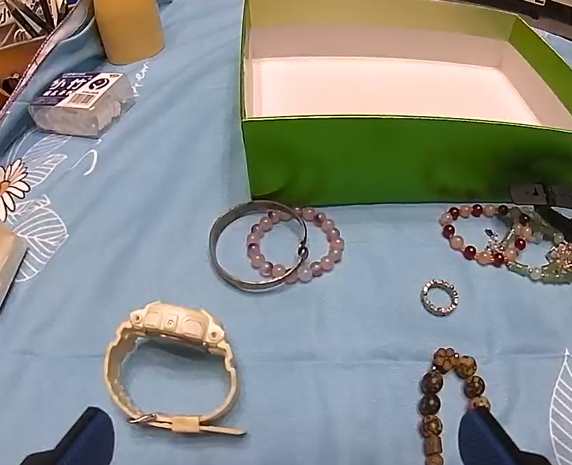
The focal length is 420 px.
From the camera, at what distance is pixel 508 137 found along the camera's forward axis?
8.92 inches

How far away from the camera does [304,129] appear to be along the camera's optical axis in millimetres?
221

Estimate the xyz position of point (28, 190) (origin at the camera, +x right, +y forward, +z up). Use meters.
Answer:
(-0.206, 0.291, 0.040)

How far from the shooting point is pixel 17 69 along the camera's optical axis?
0.376m

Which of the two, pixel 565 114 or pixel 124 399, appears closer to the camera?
pixel 124 399

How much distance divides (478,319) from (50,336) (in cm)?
25.2

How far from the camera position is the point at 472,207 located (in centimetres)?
26.9

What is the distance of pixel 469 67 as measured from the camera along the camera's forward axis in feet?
1.298

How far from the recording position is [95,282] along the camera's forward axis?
0.238 metres

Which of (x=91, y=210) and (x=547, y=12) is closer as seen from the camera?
(x=91, y=210)

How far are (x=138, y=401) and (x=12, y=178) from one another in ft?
0.776

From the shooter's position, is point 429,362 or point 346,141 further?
point 346,141

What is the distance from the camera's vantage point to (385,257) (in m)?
0.248

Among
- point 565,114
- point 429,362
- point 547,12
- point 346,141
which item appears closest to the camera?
point 429,362

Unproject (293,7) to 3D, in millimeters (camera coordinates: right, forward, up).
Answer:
(7, 349, 209)

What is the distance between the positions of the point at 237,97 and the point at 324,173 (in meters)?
0.146

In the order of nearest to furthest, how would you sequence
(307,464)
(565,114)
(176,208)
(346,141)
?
(307,464) < (346,141) < (176,208) < (565,114)

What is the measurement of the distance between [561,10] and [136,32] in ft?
7.745

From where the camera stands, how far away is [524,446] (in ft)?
0.568

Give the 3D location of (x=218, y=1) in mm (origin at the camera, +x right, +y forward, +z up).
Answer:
(-89, 497, 312)

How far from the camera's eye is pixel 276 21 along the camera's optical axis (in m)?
0.360

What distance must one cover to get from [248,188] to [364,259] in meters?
0.093

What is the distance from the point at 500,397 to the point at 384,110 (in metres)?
0.242
